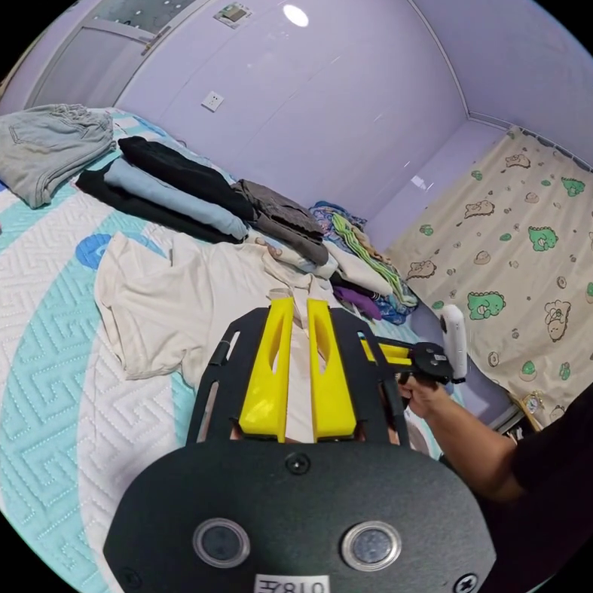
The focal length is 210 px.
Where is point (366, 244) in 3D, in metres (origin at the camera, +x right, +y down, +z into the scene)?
(0.486, -0.364, 1.404)

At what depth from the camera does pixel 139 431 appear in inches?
4.50

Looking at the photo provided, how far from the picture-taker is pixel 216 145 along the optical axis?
1.057m

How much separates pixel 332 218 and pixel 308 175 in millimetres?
374

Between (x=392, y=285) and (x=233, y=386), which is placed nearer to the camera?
(x=233, y=386)

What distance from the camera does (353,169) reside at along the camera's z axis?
146.6 centimetres

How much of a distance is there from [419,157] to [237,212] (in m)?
1.968

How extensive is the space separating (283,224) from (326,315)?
50.0 centimetres

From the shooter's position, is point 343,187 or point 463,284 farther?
point 343,187

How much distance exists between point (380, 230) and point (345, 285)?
1.200 m

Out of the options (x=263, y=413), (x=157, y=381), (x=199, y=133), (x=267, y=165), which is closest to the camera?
(x=263, y=413)

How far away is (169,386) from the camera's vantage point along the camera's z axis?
16.7 cm

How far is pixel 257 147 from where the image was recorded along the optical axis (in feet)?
3.788

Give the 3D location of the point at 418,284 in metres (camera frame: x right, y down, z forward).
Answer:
(0.853, -0.088, 1.337)

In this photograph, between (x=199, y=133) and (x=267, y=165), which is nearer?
(x=199, y=133)

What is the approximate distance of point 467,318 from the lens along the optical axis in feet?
3.384

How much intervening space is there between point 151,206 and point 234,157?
109.3 centimetres

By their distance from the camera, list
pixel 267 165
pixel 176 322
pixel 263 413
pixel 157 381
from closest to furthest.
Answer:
pixel 263 413 < pixel 157 381 < pixel 176 322 < pixel 267 165

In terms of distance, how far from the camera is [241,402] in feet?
0.222

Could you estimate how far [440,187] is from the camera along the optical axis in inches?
55.19

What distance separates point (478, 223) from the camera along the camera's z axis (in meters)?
1.087

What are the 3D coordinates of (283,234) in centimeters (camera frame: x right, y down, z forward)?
(-3.4, -16.4, 55.1)

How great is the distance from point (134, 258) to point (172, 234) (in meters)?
0.139
